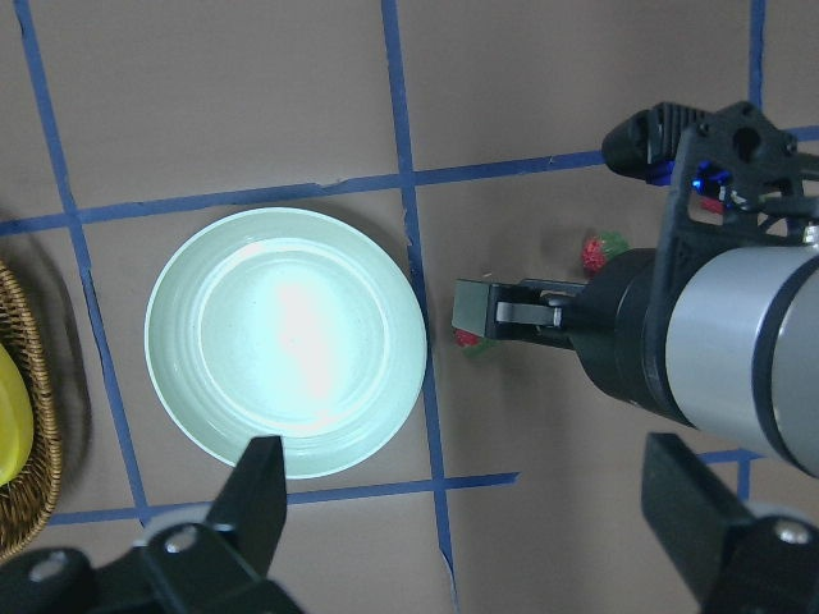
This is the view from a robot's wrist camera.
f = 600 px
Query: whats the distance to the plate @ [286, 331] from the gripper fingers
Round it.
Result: I'd put it at 0.30 metres.
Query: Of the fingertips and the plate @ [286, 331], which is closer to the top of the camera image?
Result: The plate @ [286, 331] is nearer the top of the camera image than the fingertips.
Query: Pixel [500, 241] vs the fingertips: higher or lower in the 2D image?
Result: In the 2D image, pixel [500, 241] appears higher than the fingertips.
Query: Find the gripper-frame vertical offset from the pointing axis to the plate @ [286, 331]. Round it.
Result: It's 0.04 metres down in the gripper's frame.
